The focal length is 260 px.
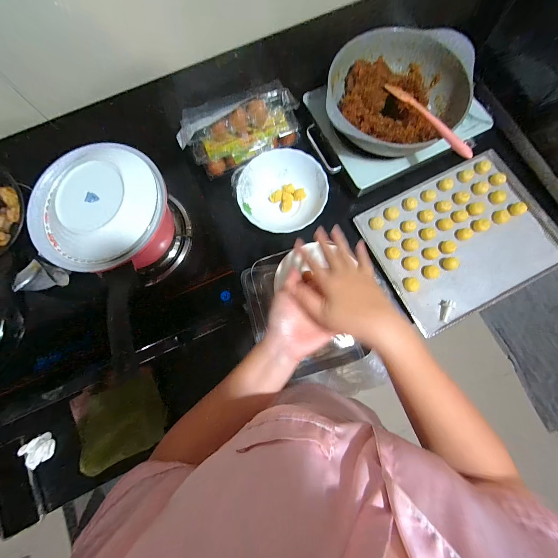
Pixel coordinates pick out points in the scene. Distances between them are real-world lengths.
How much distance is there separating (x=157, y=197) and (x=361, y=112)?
445 millimetres

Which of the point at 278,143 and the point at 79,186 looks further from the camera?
the point at 278,143

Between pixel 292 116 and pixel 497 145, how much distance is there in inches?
20.82

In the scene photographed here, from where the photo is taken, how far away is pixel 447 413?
0.28m

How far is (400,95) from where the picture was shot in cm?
54.5

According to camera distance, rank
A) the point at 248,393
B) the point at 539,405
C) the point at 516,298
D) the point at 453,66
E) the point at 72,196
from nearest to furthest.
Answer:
the point at 248,393 < the point at 72,196 < the point at 453,66 < the point at 539,405 < the point at 516,298

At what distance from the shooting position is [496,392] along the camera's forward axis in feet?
4.59

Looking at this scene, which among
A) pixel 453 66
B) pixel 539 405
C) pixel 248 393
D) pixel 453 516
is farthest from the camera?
pixel 539 405

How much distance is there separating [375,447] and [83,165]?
523 mm

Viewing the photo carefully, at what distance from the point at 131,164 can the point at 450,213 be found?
65.3 cm

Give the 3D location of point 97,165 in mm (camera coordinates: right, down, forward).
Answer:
(-268, -168, 380)

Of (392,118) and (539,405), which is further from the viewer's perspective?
(539,405)

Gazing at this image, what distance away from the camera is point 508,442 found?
1.41 meters

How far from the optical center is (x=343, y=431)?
25.6 centimetres

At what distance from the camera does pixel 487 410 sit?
146.9 cm

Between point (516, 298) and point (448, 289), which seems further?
point (516, 298)

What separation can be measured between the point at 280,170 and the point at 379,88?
275 millimetres

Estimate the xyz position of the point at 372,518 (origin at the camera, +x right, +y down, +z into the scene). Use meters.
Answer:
(0.068, 0.174, 0.187)

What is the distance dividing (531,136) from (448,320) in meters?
0.49

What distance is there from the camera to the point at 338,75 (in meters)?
0.57

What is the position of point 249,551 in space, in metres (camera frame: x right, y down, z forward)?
(-0.018, 0.162, 0.154)

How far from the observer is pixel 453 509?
0.660 ft

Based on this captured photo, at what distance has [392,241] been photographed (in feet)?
1.93
